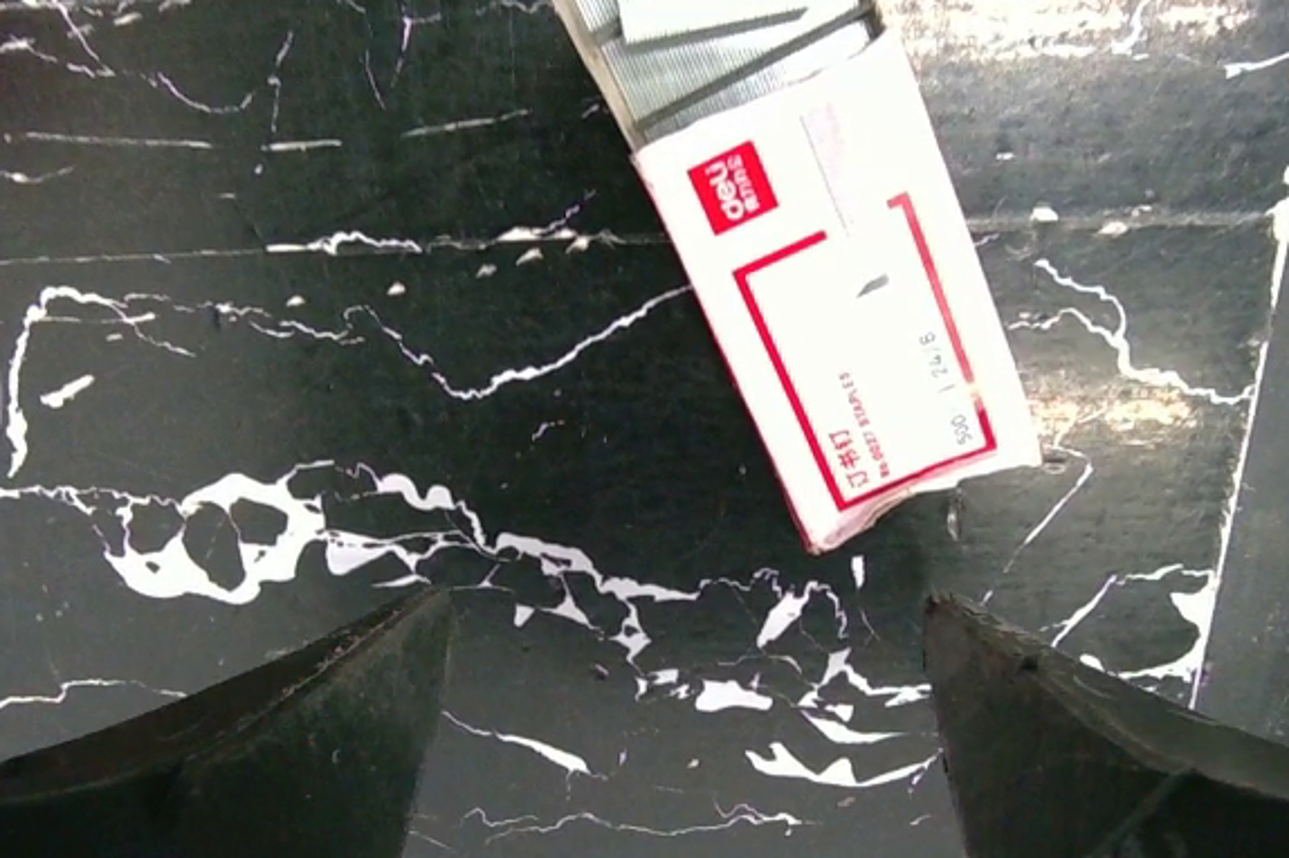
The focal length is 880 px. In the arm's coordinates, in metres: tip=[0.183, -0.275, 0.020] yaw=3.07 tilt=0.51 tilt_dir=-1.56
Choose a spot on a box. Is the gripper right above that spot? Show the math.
Box: pixel (784, 144)
Spot straight below the gripper: (687, 581)
Offset right in the image ≈ 0.013 m
Offset up in the image ≈ 0.074 m
Image right, in the arm's axes = (cos(yaw), sin(yaw)) = (cos(3.07), sin(3.07)) = (-0.997, 0.072)
Image up, in the arm's axes = (-sin(yaw), cos(yaw)) = (-0.072, -0.997)
Move = offset right × image right + offset up × image up = 0.013 × (-0.997, 0.072) + 0.074 × (-0.072, -0.997) = (-0.018, -0.073) m
Target = tip + move = (0.183, -0.275) + (-0.018, -0.073) = (0.165, -0.348) m
Length of the move = √((-0.018)² + (-0.073)²) = 0.075 m
Lined up (within 0.02 m)? 0.075 ≥ 0.02, so no
